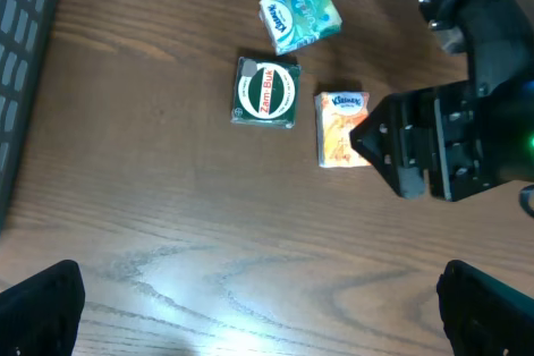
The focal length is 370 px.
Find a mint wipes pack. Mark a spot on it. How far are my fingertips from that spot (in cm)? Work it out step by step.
Where the fingertips would meet: at (254, 283), depth ≈ 9.5 cm
Mint wipes pack: at (298, 15), depth ≈ 35.8 cm
Ahead = object depth - fingertip depth = 35.8 - 9.5 = 26.3 cm
Right of the fingertips ≈ 4.1 cm
Down from the fingertips ≈ -16.7 cm
Straight-line distance = √(ahead² + right² + down²) = √(26.3² + 4.1² + (-16.7)²) = 31.4 cm
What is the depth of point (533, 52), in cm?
21.3
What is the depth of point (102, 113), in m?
0.368
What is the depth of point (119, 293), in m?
0.359
